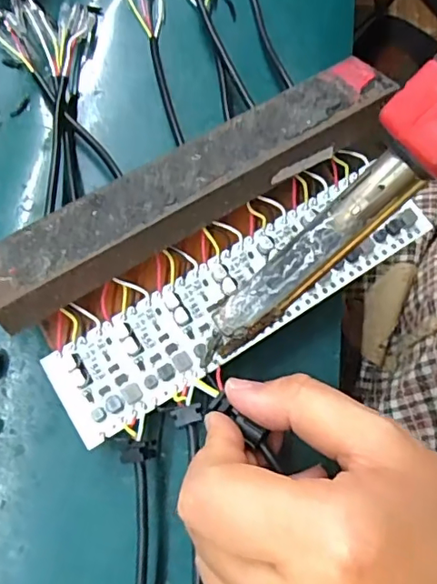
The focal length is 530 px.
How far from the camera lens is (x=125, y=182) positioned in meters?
0.21

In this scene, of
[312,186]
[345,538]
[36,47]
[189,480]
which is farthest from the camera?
[36,47]

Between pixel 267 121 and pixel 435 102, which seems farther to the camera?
pixel 267 121

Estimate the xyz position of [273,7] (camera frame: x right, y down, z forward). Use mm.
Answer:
(31, -161, 295)

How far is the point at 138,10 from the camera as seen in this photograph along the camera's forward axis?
289 millimetres

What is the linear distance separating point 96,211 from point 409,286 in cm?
19.7

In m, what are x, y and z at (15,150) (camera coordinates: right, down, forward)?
(-0.102, -0.071, 0.261)

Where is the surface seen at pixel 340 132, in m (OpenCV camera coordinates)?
(0.052, -0.069, 0.225)

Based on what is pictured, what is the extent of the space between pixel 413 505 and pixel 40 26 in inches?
11.09

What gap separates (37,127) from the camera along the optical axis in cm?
26.5

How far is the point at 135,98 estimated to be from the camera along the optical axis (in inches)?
10.82

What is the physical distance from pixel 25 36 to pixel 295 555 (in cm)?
27.1

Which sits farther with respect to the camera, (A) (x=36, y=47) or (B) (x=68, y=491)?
(A) (x=36, y=47)

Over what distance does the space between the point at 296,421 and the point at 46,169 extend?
17.1 cm

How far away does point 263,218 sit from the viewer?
23.4cm

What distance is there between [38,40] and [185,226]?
0.15 meters

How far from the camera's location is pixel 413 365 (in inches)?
10.86

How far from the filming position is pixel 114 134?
26.8 centimetres

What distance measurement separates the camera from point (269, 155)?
0.21m

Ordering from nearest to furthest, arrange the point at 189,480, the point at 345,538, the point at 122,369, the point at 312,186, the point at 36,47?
the point at 345,538
the point at 189,480
the point at 122,369
the point at 312,186
the point at 36,47

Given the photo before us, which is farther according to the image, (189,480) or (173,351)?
(173,351)

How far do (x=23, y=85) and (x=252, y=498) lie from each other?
234mm

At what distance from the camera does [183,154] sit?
22.1cm
